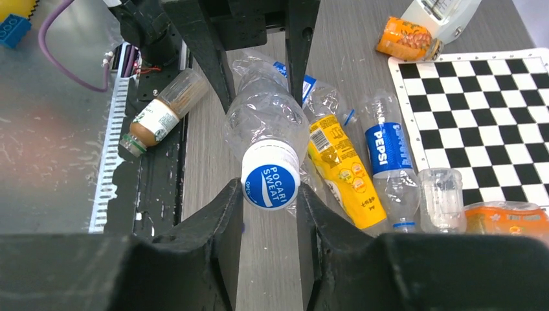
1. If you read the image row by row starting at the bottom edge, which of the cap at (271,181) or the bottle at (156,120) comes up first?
the cap
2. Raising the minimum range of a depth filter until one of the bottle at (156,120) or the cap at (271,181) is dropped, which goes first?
the cap
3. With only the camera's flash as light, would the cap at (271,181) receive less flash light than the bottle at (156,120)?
no
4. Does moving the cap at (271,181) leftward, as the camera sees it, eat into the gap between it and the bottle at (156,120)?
yes
